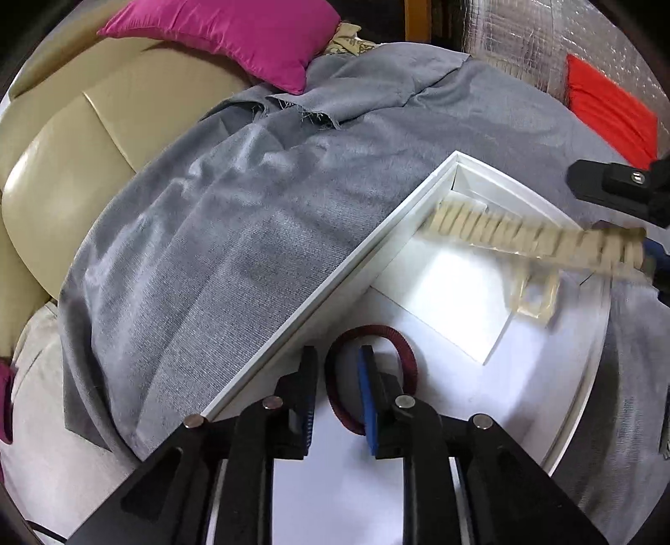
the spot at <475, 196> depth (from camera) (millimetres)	155
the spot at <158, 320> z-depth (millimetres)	160
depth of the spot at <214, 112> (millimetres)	274
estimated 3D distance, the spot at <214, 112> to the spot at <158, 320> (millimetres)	299
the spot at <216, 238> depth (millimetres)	190
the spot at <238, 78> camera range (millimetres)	287
